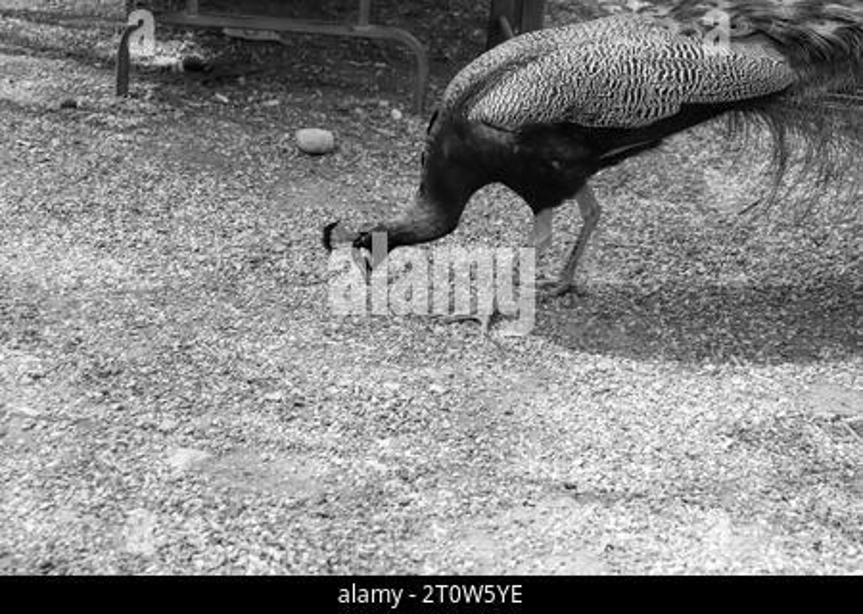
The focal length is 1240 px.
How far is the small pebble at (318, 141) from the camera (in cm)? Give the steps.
Endpoints: (294, 141), (337, 141)
Actual size ≈ 17.8 cm
Apparent size = 337 - 294 = 43 px
Distance = focal length * actual size / apparent size = 1240 * 17.8 / 43 = 513.3 cm
